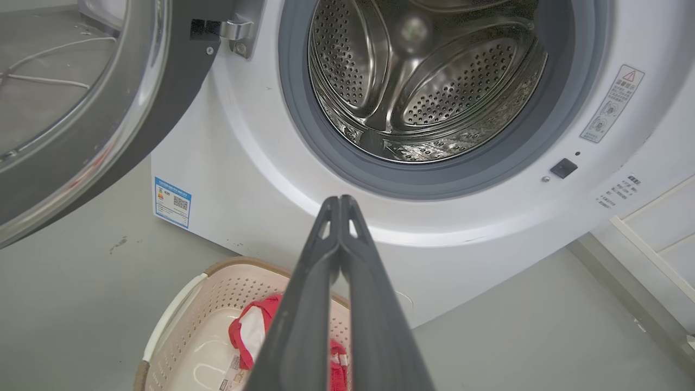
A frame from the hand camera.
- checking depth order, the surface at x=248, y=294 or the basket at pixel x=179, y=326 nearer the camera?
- the basket at pixel x=179, y=326
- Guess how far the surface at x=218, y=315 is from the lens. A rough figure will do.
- approximately 475 mm
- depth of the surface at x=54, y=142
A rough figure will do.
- approximately 190 mm
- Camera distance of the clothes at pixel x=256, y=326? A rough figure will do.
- approximately 405 mm
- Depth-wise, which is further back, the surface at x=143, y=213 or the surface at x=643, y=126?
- the surface at x=143, y=213
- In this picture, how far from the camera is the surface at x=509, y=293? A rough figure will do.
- approximately 885 mm
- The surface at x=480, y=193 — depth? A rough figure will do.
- approximately 374 mm
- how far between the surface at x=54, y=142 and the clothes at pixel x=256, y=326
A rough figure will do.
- approximately 338 mm
